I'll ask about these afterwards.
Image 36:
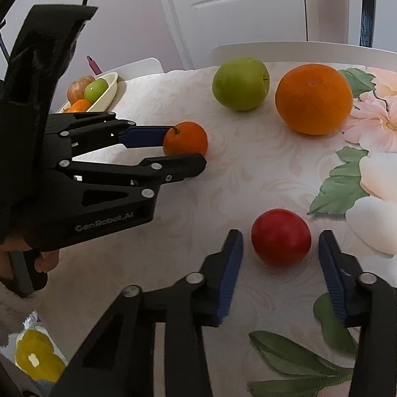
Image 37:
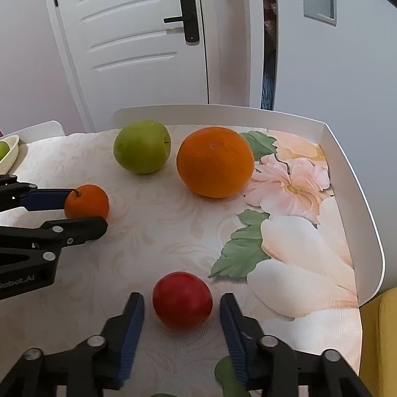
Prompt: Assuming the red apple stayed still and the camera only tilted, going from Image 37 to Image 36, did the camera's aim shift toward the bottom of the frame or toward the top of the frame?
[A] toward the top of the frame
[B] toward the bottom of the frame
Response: B

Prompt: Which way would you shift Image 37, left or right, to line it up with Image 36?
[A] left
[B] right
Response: B

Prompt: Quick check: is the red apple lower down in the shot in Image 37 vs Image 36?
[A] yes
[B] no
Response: A

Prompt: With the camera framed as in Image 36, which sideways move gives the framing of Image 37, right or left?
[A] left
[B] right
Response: B

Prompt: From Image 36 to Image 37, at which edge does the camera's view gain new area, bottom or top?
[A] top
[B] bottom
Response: A

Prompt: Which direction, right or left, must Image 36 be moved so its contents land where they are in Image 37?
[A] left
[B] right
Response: A

